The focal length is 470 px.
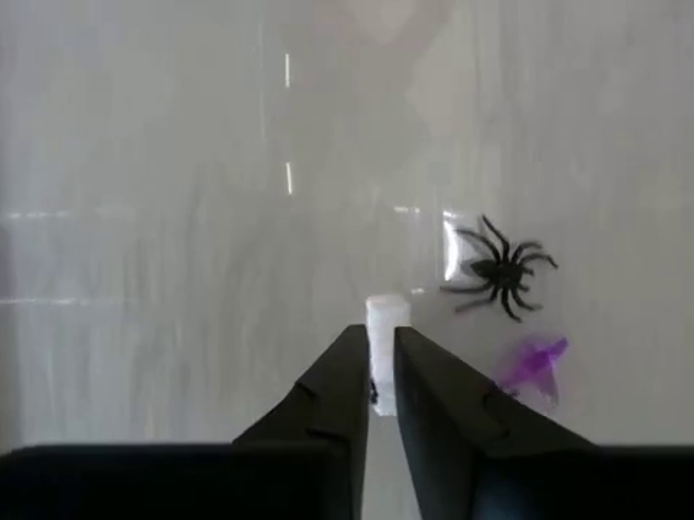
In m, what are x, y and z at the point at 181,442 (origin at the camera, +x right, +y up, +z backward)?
(-0.051, -0.056, -0.142)

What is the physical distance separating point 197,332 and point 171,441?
3.4 cm

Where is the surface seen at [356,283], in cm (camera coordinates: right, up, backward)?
(0.3, -0.7, -14.0)

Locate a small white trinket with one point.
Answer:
[385,321]

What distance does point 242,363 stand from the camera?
0.456 feet

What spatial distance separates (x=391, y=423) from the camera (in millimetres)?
141

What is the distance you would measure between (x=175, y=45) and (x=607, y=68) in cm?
13.1

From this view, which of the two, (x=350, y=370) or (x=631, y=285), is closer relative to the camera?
(x=350, y=370)

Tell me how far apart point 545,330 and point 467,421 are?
9.2 centimetres

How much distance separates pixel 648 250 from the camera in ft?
0.479

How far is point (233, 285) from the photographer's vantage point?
0.138 metres

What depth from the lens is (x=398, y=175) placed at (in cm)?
14.1

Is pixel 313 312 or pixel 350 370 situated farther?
pixel 313 312

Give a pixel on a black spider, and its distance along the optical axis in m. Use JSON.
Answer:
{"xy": [500, 272], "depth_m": 0.142}

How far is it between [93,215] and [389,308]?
9.2 cm

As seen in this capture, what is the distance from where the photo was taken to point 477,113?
142 millimetres

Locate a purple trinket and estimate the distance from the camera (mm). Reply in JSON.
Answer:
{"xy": [531, 367], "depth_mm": 144}

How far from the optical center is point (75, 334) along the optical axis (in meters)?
0.136

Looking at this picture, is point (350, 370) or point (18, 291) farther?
point (18, 291)

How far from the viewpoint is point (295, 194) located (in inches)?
5.47
